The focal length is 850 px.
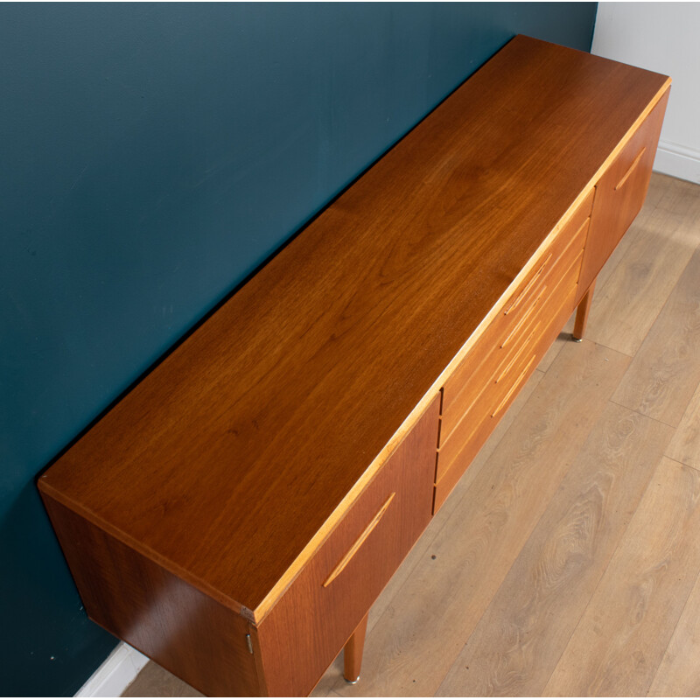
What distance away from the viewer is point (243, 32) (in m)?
1.32

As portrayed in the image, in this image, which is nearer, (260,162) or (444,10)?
(260,162)

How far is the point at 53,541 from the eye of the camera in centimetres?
139

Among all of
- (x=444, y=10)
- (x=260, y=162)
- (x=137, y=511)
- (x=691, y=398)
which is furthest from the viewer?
(x=691, y=398)

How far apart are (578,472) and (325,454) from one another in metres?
0.98

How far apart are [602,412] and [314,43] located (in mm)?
1213

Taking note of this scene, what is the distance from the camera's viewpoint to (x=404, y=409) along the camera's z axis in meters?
1.34

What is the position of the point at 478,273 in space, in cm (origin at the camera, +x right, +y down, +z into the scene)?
(24, -14, 158)

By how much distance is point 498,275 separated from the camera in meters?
1.58

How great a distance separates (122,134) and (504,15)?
1.33 m

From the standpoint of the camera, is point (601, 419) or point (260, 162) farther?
point (601, 419)

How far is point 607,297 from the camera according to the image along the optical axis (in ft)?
8.18

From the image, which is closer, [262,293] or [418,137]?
[262,293]

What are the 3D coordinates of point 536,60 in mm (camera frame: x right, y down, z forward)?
(479, -742, 2188)

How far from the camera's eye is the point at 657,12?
2662 mm

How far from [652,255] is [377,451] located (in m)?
1.66

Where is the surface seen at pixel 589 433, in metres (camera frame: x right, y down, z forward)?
(0.60, 0.21, 2.14)

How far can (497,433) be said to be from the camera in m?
2.14

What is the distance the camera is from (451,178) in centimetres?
180

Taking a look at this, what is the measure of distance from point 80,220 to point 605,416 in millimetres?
1475

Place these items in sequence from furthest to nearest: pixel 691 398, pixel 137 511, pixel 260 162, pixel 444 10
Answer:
pixel 691 398
pixel 444 10
pixel 260 162
pixel 137 511

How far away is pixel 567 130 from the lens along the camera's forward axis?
194cm

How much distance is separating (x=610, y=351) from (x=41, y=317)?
5.35ft
